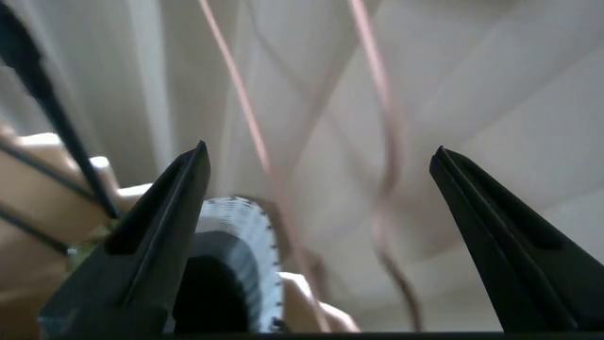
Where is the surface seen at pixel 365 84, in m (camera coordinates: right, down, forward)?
(0.082, -0.108, 0.390)

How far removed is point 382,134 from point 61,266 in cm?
96.2

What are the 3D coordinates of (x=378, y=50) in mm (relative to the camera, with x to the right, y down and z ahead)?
(88, -135, 347)

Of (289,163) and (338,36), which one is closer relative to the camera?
(338,36)

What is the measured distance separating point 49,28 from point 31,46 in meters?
0.399

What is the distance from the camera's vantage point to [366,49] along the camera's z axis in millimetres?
352

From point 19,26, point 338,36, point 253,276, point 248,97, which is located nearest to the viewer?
point 19,26

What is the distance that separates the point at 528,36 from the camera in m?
0.279

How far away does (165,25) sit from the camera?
1.494 ft

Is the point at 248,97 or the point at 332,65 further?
the point at 248,97

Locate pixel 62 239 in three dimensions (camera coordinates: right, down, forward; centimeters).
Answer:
(-69.9, 20.3, 89.7)

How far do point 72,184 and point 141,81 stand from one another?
22.69 inches

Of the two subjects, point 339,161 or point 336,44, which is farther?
point 339,161

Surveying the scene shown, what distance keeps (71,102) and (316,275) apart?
0.799 metres

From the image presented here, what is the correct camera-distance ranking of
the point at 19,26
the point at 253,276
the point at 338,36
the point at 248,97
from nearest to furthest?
the point at 19,26, the point at 338,36, the point at 248,97, the point at 253,276

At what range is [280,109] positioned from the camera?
0.498m

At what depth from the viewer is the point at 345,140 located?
489mm

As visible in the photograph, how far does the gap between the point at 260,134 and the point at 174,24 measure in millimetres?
219

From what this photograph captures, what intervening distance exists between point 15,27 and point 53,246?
0.847 metres

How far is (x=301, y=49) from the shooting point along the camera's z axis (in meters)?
0.391

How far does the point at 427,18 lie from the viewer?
11.88 inches

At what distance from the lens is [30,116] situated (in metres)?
0.896

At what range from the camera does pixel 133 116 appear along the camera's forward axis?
2.458ft
